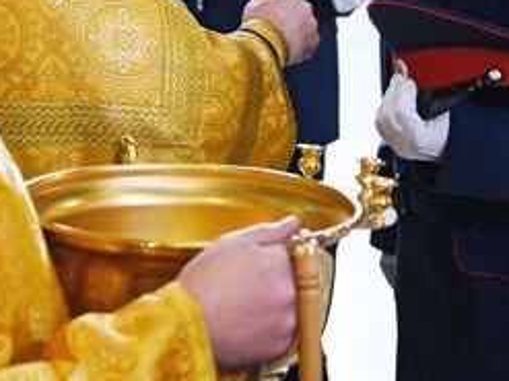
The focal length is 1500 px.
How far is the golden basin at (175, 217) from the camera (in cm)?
173.1
